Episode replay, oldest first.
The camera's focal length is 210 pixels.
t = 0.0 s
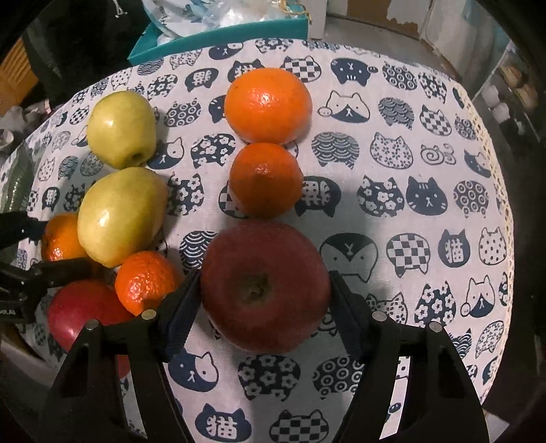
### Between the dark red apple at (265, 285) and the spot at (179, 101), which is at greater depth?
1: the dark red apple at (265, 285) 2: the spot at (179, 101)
2

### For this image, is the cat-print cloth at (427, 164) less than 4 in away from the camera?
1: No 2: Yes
1

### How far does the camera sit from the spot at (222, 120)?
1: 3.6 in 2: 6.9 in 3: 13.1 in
2

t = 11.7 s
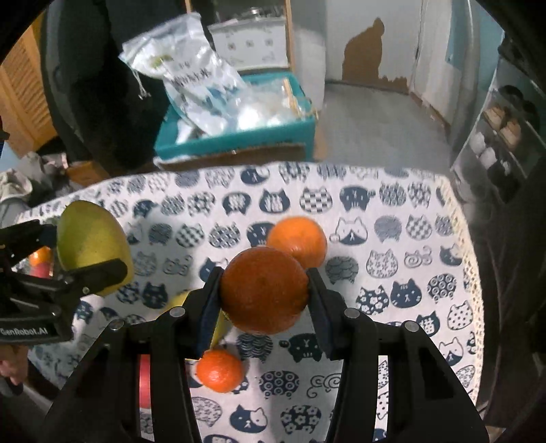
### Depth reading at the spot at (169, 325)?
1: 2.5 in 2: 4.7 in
1

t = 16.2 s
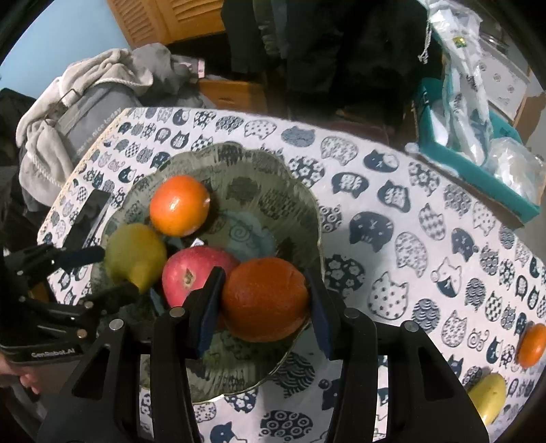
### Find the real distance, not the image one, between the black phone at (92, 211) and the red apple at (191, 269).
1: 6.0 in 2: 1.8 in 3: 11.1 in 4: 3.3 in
3

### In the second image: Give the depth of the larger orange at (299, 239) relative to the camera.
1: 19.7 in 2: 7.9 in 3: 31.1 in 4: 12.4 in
2

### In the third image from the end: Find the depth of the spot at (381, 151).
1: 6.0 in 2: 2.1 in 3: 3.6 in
1

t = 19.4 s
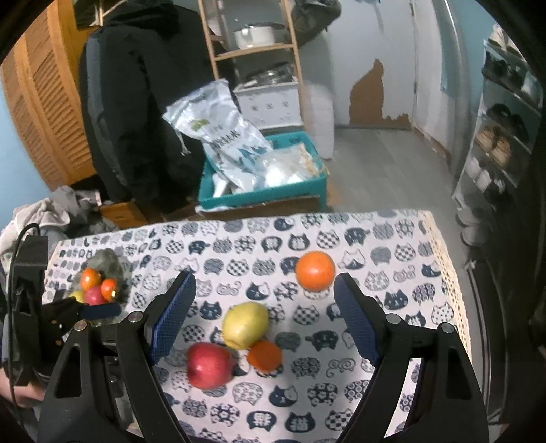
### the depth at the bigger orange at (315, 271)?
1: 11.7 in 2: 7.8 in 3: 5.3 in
1

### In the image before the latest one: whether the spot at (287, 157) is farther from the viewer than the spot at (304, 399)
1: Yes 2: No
1

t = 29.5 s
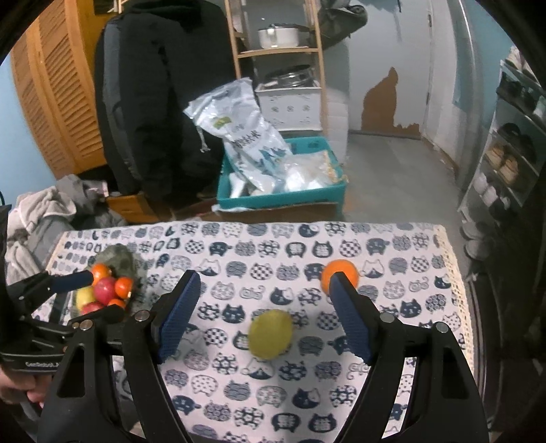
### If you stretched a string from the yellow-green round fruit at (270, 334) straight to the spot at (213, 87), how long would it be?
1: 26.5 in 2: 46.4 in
1

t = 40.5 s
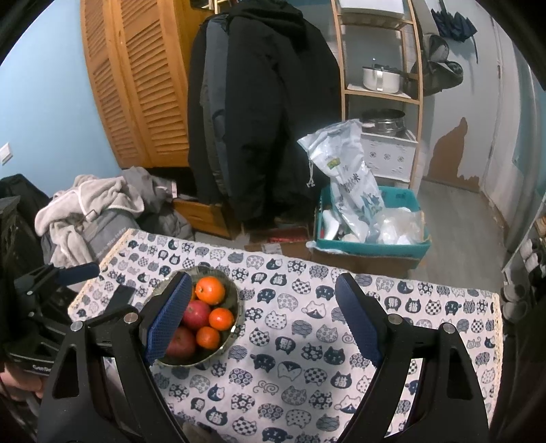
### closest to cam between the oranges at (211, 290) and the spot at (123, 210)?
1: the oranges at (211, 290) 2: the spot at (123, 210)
1

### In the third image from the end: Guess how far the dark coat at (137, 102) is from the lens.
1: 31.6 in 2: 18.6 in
2

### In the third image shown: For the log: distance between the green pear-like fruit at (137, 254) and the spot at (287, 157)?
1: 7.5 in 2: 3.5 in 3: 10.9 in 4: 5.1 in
1

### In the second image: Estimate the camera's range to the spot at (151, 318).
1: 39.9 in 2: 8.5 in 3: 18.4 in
2

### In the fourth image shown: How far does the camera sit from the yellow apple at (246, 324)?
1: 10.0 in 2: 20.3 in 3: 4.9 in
1

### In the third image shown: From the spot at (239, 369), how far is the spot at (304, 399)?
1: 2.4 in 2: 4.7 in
1

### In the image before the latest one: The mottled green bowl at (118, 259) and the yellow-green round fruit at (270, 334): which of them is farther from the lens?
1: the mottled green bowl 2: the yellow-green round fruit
1

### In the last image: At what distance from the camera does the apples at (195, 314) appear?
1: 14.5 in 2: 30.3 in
1

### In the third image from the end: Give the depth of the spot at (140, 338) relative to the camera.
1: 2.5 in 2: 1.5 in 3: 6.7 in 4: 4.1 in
1

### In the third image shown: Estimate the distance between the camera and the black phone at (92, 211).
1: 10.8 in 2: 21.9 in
1

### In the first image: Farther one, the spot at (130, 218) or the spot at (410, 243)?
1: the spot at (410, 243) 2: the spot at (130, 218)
1

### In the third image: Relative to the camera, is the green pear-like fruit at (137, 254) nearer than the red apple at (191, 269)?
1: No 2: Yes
1

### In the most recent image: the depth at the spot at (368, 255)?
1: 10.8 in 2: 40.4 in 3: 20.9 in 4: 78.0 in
3

